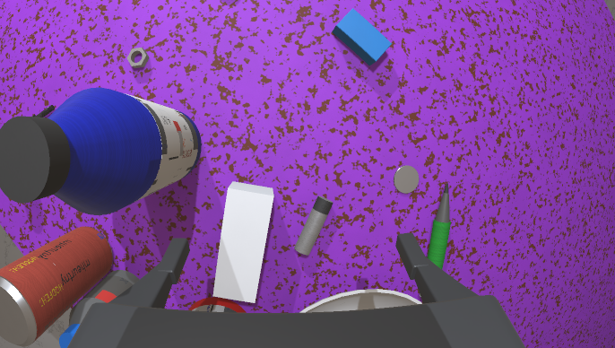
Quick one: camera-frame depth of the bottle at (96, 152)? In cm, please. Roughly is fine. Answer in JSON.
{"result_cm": 11}
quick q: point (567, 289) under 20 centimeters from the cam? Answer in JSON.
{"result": false}
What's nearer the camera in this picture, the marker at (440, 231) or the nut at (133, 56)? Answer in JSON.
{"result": "nut"}
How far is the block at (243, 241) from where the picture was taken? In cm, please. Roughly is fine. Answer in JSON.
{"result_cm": 23}
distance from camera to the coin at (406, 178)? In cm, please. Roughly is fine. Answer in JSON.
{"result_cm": 28}
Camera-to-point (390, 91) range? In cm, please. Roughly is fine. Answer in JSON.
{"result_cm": 28}
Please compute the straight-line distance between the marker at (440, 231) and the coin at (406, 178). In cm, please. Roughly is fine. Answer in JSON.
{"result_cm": 6}
